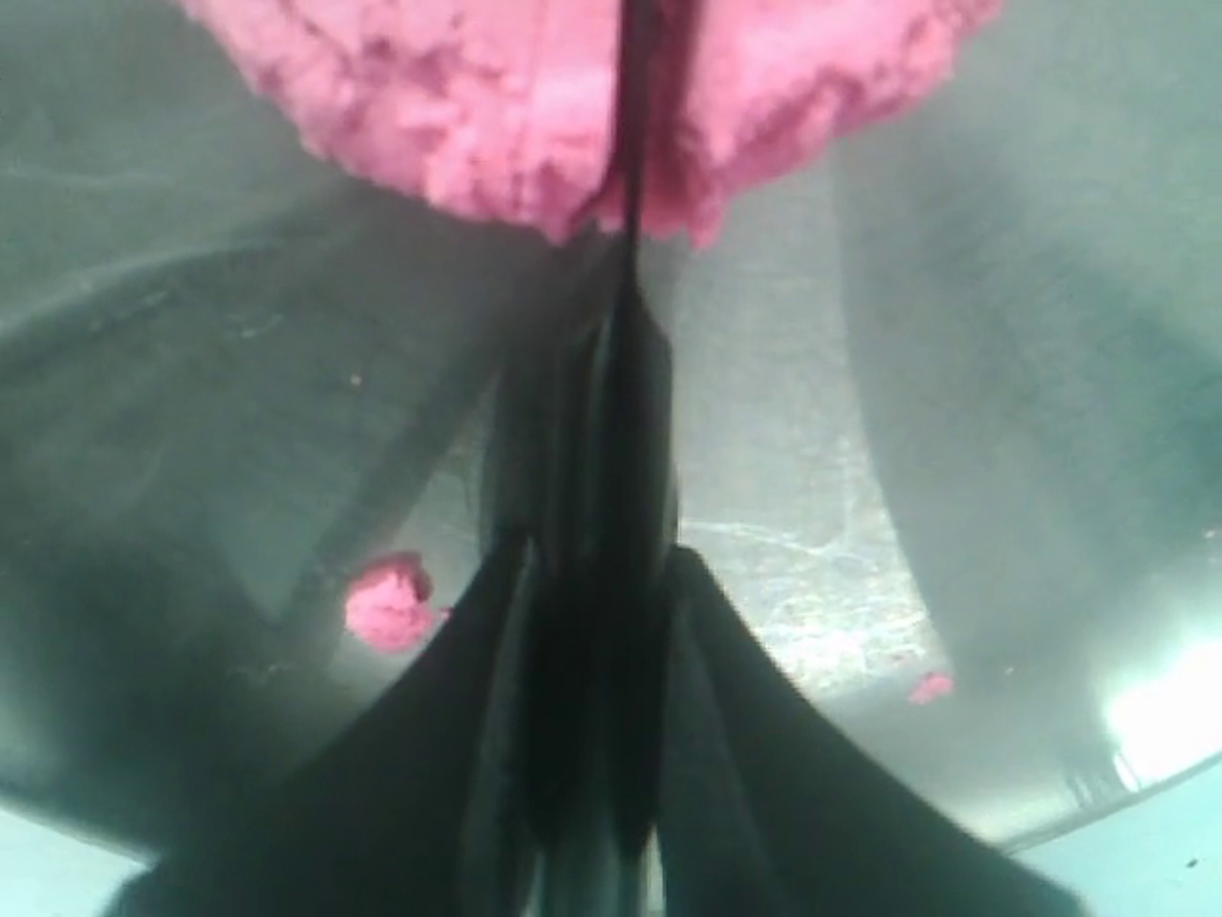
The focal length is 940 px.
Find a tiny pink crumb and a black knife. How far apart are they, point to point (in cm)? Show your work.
Tiny pink crumb: at (392, 602), depth ≈ 11.6 cm
Black knife: at (631, 383), depth ≈ 10.5 cm
Gap across the image ≈ 3.9 cm
Depth gap = 11.6 - 10.5 = 1.1 cm
Straight-line distance = sqrt(gap across the image^2 + depth gap^2) = sqrt(3.9^2 + 1.1^2) = 4.1 cm
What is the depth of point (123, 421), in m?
0.102
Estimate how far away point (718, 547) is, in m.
0.121
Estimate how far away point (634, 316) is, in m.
0.104
